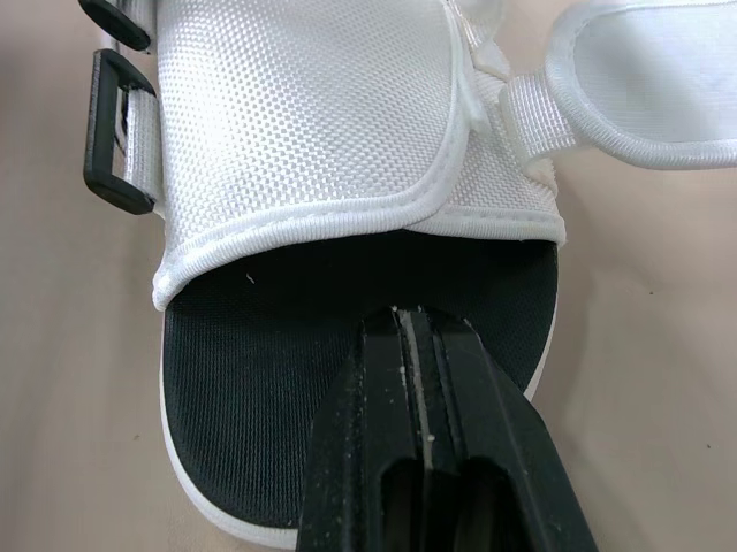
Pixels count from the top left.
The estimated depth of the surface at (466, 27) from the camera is 0.099 meters.
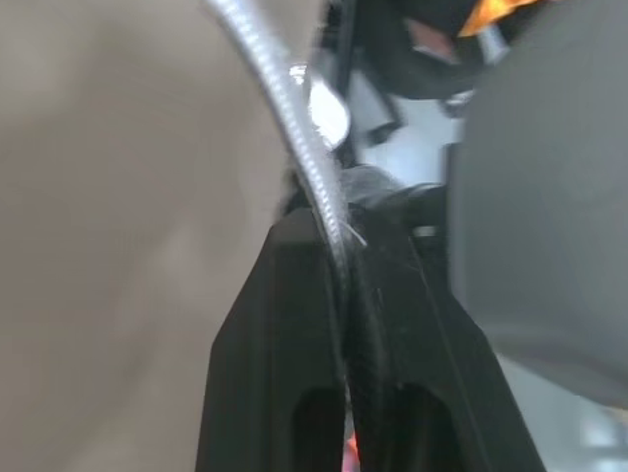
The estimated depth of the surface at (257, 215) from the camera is 0.124 meters.
